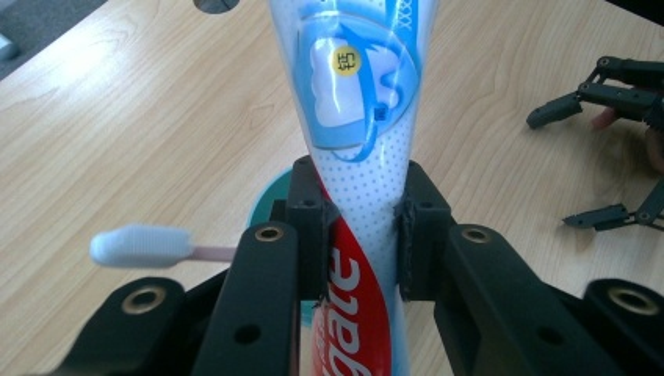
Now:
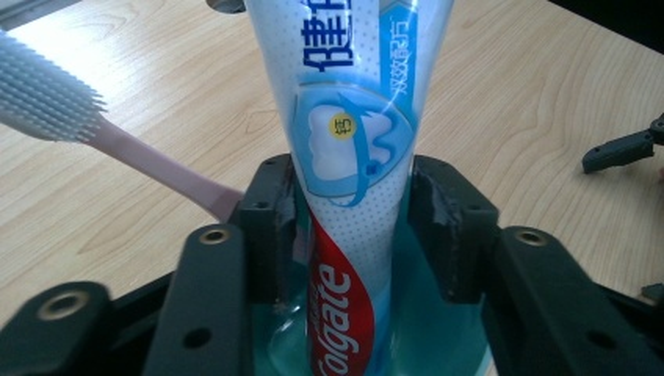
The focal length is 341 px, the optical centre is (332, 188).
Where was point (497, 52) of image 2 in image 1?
[460, 22]
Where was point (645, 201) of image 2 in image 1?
[580, 148]
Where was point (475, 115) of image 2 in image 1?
[440, 87]
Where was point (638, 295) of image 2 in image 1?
[564, 225]
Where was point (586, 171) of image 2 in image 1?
[533, 127]
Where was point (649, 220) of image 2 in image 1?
[581, 164]
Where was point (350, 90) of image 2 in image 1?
moved
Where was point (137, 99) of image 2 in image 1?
[155, 109]
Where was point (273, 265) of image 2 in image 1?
moved
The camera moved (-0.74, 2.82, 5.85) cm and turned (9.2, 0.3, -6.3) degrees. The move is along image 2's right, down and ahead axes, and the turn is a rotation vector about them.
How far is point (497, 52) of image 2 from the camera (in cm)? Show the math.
Same point in image 1: (460, 22)
Lens distortion: small
Corrected for the turn = (460, 22) rotated by (-9.2, -0.3, 6.3) degrees = (464, 99)
Parallax in y = 99 - 52 = 47 px
Pixels from centre = 99 - 188 = -89 px
Depth = (focal length * move down - pixels from centre * move ahead) / parallax = (341 * 2.82 - (-89) * 5.85) / 47 = (961.62 - (-520.65)) / 47 = 1482.27 / 47 = 31.5 cm
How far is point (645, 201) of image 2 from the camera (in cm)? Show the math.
Same point in image 1: (580, 148)
Lens distortion: small
Corrected for the turn = (580, 148) rotated by (-9.2, -0.3, 6.3) degrees = (577, 230)
Parallax in x = 577 - 645 = -68 px
Pixels from centre = 577 - 332 = 245 px
Depth = (focal length * move right - pixels from centre * move ahead) / parallax = (341 * (-0.74) - 245 * 5.85) / (-68) = (-252.34 - 1433.25) / (-68) = -1685.59 / (-68) = 24.8 cm
